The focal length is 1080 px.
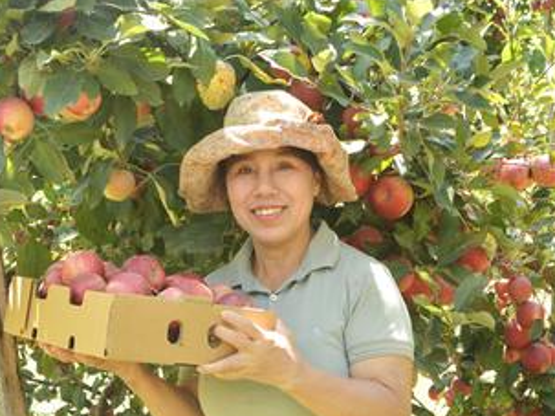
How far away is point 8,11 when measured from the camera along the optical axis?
63.8 inches

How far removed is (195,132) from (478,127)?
2.07 ft

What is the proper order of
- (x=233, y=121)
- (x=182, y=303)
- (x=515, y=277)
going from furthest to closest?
(x=515, y=277)
(x=233, y=121)
(x=182, y=303)

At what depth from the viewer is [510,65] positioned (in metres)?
2.02

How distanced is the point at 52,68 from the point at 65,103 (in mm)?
123

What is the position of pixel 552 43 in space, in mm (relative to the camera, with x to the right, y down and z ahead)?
(640, -382, 2618)

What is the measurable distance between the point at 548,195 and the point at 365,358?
968 millimetres

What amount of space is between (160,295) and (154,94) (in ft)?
1.25

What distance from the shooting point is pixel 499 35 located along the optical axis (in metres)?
4.32

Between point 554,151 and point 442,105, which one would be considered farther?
point 554,151

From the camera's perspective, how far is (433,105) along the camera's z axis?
6.49 ft

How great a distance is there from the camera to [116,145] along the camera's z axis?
1.94m

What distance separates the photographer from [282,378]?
1.54 m

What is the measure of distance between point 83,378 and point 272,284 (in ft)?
4.10

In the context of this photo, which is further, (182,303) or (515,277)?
(515,277)

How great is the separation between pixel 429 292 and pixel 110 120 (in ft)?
2.27

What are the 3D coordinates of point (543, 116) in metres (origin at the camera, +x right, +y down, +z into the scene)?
(0.70, -0.24, 2.92)

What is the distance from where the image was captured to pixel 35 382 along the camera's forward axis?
282cm

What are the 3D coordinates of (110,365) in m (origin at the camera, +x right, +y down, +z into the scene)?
(-0.27, 0.25, 1.70)

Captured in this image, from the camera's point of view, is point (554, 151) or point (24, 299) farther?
point (554, 151)

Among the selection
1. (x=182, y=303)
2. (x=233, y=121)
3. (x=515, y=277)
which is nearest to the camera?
(x=182, y=303)

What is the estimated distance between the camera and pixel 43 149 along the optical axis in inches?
69.8

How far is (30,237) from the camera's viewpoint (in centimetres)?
213
